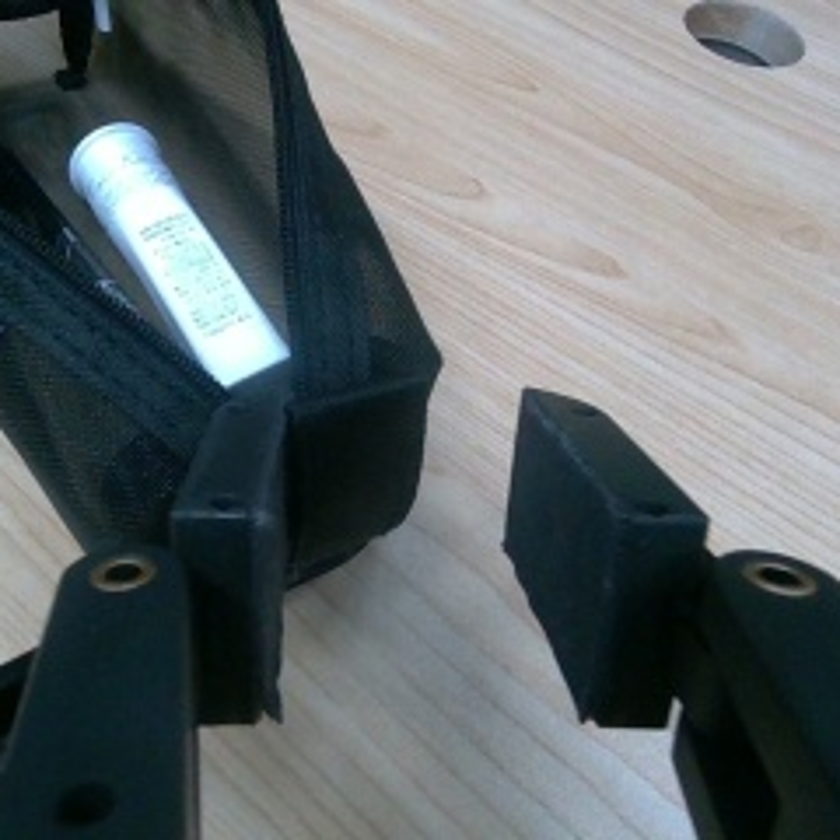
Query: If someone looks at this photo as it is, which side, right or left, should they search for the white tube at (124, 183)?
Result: left
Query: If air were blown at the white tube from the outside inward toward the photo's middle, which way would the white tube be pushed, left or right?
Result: right
